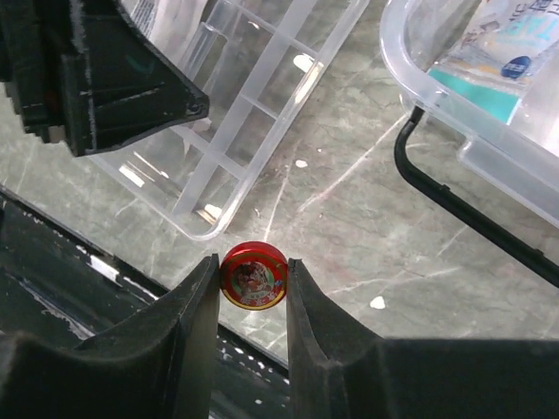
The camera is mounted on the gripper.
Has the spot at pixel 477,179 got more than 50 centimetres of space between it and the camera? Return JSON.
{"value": false}

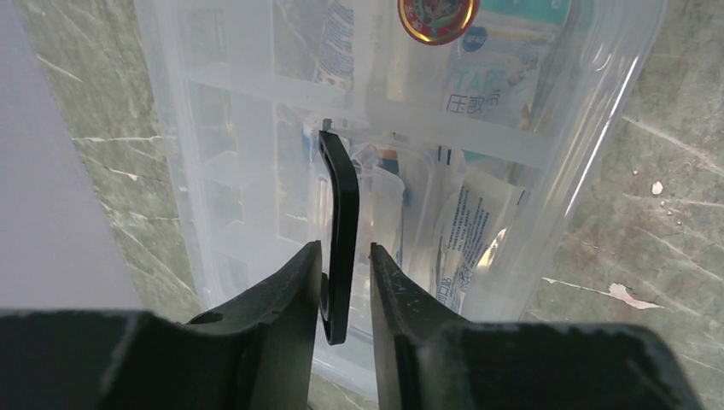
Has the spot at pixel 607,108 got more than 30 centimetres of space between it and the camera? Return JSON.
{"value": false}

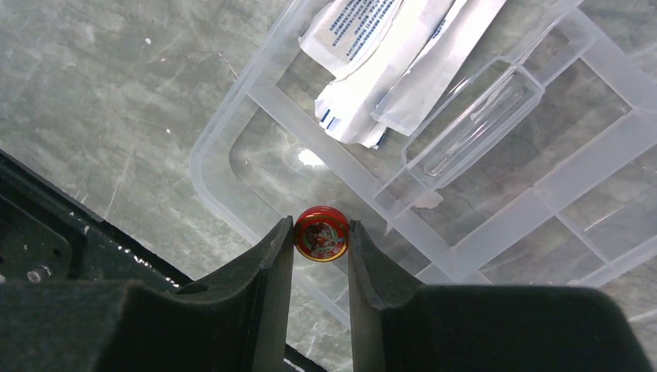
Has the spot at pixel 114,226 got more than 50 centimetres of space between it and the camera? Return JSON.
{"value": false}

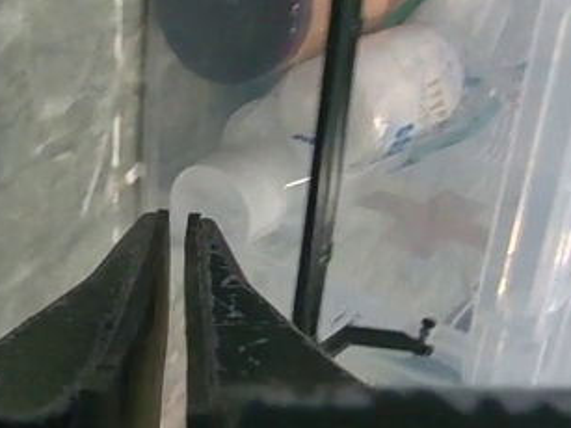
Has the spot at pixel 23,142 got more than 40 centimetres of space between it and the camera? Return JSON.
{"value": false}

